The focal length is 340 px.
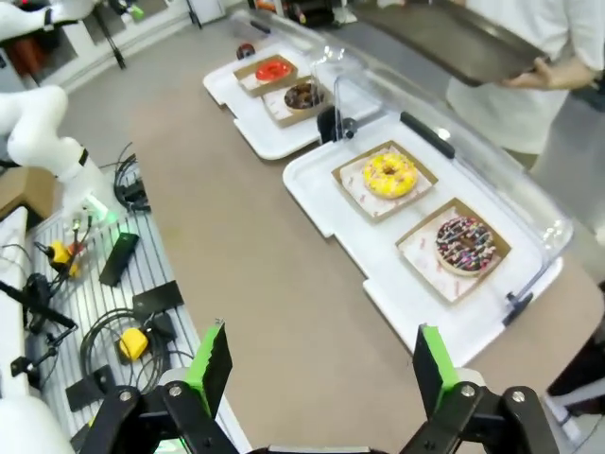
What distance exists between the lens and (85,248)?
0.832 metres

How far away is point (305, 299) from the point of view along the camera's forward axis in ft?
1.684

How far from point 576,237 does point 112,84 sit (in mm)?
4121

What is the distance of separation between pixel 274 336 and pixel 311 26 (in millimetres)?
3143

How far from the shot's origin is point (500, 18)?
52.3 centimetres

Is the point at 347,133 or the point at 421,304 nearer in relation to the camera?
the point at 421,304

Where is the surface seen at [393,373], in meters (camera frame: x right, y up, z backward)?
(0.123, -0.188, -0.432)

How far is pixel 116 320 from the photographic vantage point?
0.692 meters

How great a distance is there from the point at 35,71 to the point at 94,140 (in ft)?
5.182

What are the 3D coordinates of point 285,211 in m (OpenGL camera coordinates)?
(-0.032, 0.043, -0.609)

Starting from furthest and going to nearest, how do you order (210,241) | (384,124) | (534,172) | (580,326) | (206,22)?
(206,22)
(534,172)
(384,124)
(210,241)
(580,326)

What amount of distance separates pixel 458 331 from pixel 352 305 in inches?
6.33

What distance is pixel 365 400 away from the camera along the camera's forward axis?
16.48 inches

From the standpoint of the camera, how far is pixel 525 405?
0.074m

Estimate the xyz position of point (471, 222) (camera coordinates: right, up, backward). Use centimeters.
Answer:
(26.1, 2.0, -49.0)

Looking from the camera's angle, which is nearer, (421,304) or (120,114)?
(421,304)

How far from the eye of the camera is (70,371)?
2.089 ft

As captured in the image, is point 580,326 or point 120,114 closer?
point 580,326

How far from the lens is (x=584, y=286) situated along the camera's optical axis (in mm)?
432

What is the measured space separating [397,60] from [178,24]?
2748mm

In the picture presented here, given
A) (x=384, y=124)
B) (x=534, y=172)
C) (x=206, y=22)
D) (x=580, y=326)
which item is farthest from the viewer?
(x=206, y=22)

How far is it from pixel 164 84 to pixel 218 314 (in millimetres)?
2829

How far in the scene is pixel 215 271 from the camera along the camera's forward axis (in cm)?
56.5
